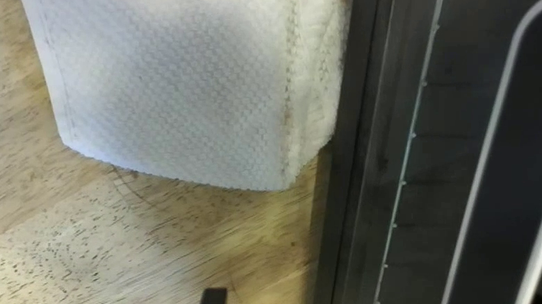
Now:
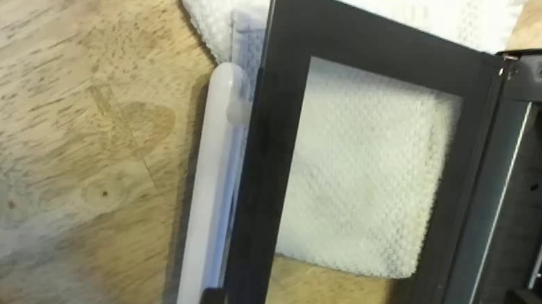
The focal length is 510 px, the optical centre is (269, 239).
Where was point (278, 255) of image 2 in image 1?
[135, 172]
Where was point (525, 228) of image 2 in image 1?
[395, 122]
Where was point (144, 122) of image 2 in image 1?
out of view
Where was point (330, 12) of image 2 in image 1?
out of view
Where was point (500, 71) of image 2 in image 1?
out of view
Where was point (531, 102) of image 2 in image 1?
out of view
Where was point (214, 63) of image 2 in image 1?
out of view
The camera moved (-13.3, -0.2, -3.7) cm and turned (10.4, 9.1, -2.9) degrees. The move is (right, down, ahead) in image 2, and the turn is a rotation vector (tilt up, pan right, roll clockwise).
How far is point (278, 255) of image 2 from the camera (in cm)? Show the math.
In image 1: (135, 172)
Lens distortion: small
With the camera's turn undone = (135, 172) rotated by (-10.4, -9.1, 2.9) degrees = (47, 255)
Shift in x = 47 − 278 = -231 px
Pixels from centre = 47 − 269 = -222 px
Depth = (focal length × move right − pixels from centre × move ahead) / shift = (510 × (-13.3) − (-222) × (-3.7)) / (-231) = (-6783 − 821.4) / (-231) = -7604.4 / (-231) = 32.9 cm
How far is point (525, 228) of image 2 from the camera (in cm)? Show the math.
In image 1: (395, 122)
Lens distortion: small
With the camera's turn undone = (395, 122) rotated by (-10.4, -9.1, 2.9) degrees = (313, 223)
Shift in x = 313 − 525 = -212 px
Pixels from centre = 313 − 269 = 44 px
Depth = (focal length × move right − pixels from centre × move ahead) / shift = (510 × (-13.3) − 44 × (-3.7)) / (-212) = (-6783 − (-162.8)) / (-212) = -6620.2 / (-212) = 31.2 cm
